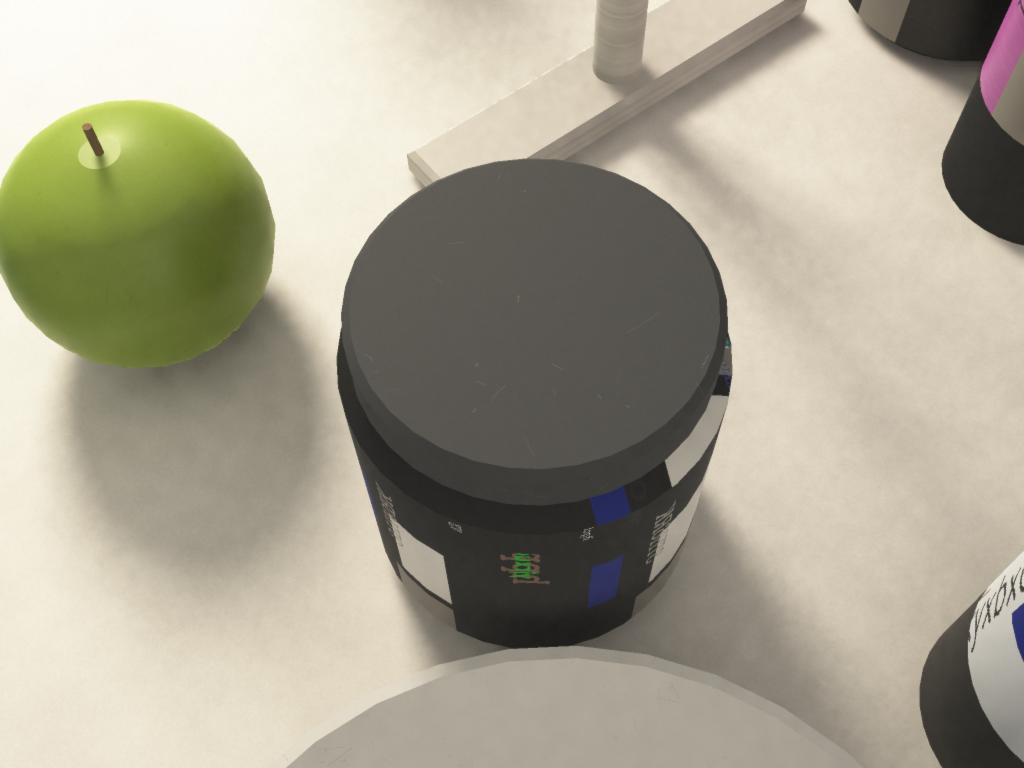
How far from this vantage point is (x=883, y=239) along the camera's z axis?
0.384 metres

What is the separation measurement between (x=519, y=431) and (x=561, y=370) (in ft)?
0.054

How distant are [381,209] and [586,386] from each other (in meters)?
0.178

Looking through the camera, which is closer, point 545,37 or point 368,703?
point 368,703

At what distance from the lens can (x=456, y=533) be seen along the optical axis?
0.250 meters

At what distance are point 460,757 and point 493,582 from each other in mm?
48

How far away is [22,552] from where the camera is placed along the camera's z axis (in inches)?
13.13

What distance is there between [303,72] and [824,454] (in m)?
0.231

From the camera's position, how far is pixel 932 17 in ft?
1.323

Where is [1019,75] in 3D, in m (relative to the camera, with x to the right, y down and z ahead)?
(0.148, -0.090, 0.339)

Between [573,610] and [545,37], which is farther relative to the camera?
[545,37]

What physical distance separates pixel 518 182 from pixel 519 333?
4.0 centimetres

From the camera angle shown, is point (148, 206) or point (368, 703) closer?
point (368, 703)

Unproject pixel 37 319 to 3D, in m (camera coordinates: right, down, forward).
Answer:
(-0.132, -0.018, 0.323)

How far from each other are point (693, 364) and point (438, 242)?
2.44 inches

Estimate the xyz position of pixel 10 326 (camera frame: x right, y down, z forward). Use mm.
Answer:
(-161, -18, 372)

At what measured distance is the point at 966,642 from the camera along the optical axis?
0.277 metres

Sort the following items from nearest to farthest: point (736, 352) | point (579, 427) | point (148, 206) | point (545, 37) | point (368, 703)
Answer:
point (579, 427) < point (368, 703) < point (148, 206) < point (736, 352) < point (545, 37)

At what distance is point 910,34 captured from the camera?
41.3 centimetres

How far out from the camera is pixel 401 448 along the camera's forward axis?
23.9 centimetres

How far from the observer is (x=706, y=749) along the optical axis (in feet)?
0.918

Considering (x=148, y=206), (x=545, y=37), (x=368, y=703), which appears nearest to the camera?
(x=368, y=703)

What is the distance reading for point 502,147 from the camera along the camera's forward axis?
0.391 m
